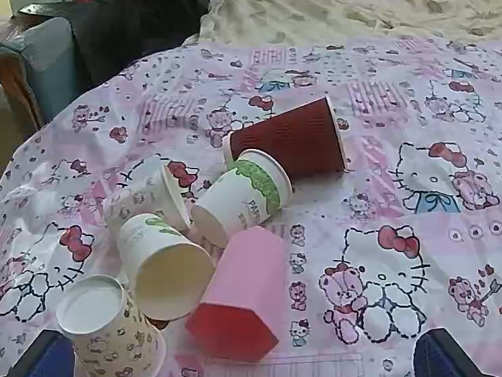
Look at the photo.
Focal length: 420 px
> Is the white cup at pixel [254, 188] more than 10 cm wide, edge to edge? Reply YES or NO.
NO
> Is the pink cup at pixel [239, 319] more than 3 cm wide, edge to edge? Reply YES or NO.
YES
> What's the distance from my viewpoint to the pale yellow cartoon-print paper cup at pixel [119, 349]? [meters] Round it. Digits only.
0.26
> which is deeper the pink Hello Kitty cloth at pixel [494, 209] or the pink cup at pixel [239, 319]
pink Hello Kitty cloth
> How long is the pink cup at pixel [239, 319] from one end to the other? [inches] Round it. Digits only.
4
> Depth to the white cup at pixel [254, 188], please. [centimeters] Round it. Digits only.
39
